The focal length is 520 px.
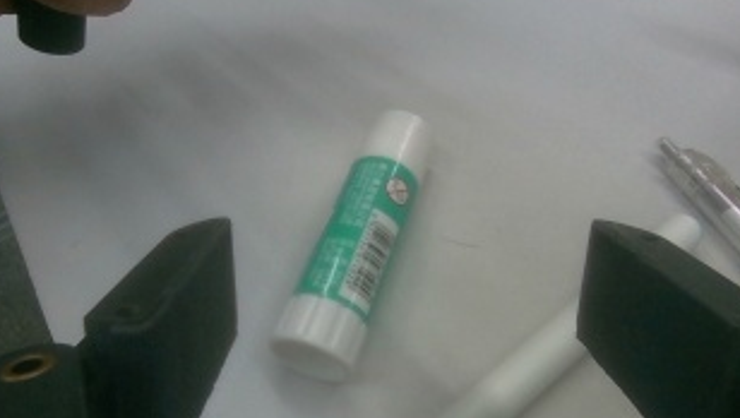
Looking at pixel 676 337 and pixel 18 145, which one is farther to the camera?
pixel 18 145

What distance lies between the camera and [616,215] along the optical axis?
183 millimetres

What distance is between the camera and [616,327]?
3.55 inches

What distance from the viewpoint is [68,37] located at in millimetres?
200

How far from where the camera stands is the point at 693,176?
7.26 inches

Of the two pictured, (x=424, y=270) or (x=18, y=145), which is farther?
(x=18, y=145)

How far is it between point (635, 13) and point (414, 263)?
0.187 m

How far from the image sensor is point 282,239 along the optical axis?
0.624ft

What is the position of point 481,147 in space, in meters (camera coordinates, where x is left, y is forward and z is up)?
(-0.045, 0.212, 0.025)

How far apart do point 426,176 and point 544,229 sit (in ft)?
0.159

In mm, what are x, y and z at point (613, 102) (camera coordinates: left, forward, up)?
(-103, 222, 45)

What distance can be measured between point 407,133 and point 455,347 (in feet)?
0.249

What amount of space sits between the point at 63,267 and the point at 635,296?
19.1 centimetres

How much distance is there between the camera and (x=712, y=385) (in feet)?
0.229

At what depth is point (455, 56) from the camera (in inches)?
10.01

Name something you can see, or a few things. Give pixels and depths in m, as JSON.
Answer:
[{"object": "glue stick", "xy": [361, 239], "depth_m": 0.159}, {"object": "white pen", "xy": [500, 404], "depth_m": 0.136}]

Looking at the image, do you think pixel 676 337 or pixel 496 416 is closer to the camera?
pixel 676 337

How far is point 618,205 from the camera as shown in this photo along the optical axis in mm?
186
